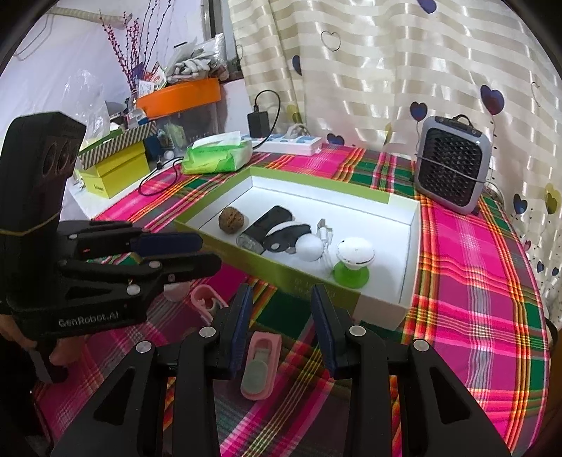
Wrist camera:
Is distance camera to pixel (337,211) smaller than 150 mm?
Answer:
Nope.
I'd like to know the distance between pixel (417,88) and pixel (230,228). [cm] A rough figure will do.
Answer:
Straight line: 44 cm.
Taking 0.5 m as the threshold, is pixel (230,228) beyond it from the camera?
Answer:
Nope.
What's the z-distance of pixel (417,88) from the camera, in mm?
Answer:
289 mm.
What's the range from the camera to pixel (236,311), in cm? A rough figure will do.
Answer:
Approximately 9 cm.
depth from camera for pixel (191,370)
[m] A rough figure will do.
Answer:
About 0.06 m.
